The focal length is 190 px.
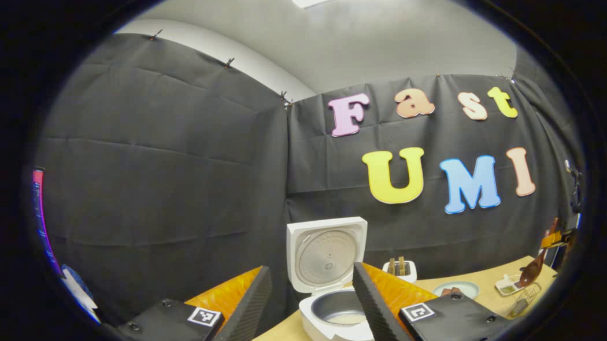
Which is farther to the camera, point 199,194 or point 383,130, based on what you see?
point 383,130

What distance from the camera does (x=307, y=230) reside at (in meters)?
0.472

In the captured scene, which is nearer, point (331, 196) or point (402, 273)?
point (402, 273)

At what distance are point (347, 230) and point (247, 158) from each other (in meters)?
0.781

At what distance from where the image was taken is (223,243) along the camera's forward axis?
77.8 cm

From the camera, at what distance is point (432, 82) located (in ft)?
3.086

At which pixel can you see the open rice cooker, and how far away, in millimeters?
[334, 317], 415 millimeters

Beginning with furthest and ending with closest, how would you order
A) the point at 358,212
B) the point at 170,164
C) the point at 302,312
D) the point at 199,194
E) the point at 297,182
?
the point at 297,182
the point at 358,212
the point at 199,194
the point at 170,164
the point at 302,312

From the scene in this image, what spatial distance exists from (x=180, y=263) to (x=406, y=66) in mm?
3368

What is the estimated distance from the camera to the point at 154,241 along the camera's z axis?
50.1cm

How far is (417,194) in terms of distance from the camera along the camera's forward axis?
2.733 ft

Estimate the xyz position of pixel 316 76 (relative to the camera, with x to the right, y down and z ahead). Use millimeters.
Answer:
(217, -1886, 2842)

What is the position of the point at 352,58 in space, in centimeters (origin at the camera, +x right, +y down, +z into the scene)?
(71.9, -194.9, 225.3)

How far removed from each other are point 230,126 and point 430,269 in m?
1.427

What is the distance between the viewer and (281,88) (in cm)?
254.0

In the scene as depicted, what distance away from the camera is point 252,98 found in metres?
1.230

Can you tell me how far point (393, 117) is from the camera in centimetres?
104.7

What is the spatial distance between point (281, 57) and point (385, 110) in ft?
7.577
